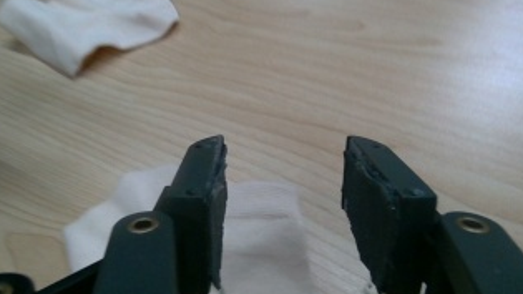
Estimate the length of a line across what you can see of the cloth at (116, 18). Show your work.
Actual span ≈ 11.1 cm
Edges: (21, 41), (173, 5)
Span in the image = √((173 − 21)² + (41 − 5)²) = 156 px
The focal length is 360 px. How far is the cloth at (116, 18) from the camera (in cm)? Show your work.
Depth = focal length × actual span ÷ span in the image = 360 × 11.1 ÷ 156 = 25.6 cm
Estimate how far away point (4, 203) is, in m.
0.184
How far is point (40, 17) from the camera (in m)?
0.247
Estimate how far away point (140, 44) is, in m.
0.255
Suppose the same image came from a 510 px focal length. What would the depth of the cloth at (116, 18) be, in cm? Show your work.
Depth = focal length × actual span ÷ span in the image = 510 × 11.1 ÷ 156 = 36.3 cm
